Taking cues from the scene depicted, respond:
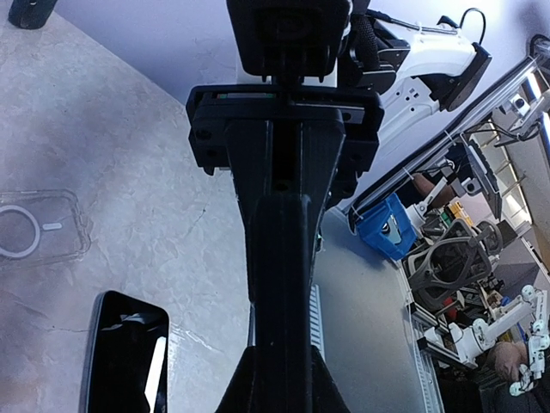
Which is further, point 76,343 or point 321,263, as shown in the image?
point 321,263

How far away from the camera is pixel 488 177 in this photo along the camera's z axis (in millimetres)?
589

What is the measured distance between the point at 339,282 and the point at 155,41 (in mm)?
634

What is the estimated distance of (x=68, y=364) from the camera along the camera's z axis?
0.589ft

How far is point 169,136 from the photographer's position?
1.553 ft

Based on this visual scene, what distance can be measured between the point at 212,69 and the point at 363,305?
23.22 inches

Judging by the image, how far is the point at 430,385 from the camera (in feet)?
1.883

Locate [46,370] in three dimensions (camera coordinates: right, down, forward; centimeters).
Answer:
(-17.6, 12.6, 16.3)

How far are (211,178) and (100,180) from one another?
199 mm

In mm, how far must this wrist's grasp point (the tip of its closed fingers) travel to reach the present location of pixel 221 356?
235

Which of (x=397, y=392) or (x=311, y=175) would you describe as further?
(x=397, y=392)

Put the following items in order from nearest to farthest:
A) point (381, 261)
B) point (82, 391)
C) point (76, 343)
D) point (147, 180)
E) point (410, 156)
point (82, 391)
point (76, 343)
point (147, 180)
point (410, 156)
point (381, 261)

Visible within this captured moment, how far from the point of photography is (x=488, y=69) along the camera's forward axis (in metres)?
0.566

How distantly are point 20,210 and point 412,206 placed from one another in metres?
1.407

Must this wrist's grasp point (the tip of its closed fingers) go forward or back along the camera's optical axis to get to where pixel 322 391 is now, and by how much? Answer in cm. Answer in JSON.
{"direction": "back", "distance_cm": 2.9}

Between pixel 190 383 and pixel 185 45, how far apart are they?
615 millimetres

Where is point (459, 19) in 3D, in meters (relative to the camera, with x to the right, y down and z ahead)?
(0.407, -0.416, 0.499)

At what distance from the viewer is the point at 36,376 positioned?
0.153 meters

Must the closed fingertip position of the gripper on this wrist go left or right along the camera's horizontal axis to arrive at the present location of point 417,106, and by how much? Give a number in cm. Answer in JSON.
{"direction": "right", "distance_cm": 22.2}

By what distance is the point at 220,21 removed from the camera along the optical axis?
0.540m

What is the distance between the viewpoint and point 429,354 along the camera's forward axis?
0.665 metres

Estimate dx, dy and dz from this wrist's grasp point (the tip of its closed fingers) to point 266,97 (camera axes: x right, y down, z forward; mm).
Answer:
(-6, -103, 45)

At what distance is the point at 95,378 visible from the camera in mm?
187

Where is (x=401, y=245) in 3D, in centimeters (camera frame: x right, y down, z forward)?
(36.0, 11.1, 81.8)

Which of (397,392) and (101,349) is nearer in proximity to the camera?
(101,349)

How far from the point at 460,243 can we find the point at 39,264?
2.355 m

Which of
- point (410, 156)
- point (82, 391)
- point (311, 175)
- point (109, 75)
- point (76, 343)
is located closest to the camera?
point (311, 175)
